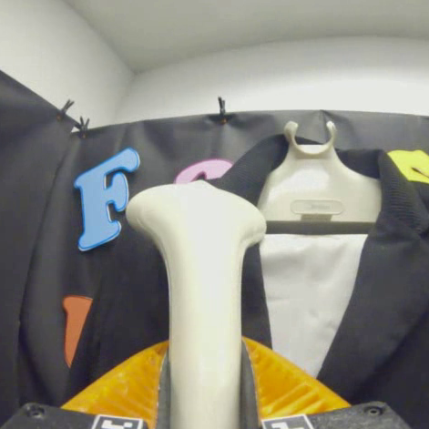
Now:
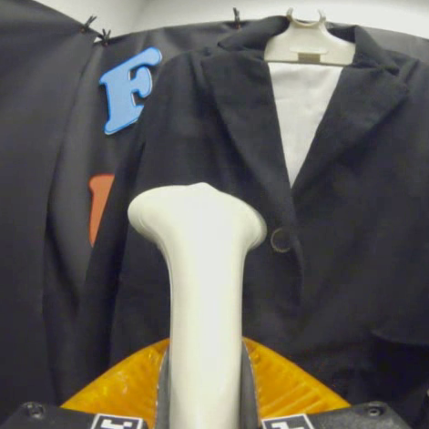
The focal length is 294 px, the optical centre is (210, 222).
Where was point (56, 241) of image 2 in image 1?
[30, 354]
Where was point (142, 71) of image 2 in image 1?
[119, 178]
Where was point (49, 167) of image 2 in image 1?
[22, 276]
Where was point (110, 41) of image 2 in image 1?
[88, 133]
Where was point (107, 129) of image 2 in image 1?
[82, 245]
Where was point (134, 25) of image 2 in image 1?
[115, 113]
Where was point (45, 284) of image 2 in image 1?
[21, 393]
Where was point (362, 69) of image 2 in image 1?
[390, 236]
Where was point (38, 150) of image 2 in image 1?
[9, 258]
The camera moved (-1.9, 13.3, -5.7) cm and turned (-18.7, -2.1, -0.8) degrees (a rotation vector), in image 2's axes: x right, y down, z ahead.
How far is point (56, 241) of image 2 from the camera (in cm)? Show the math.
In image 1: (30, 354)
Lens distortion: too large to triangulate
Estimated depth ≈ 84.2 cm
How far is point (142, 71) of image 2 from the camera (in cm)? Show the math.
In image 1: (119, 178)
Lens distortion: too large to triangulate
Estimated depth ≈ 82.3 cm
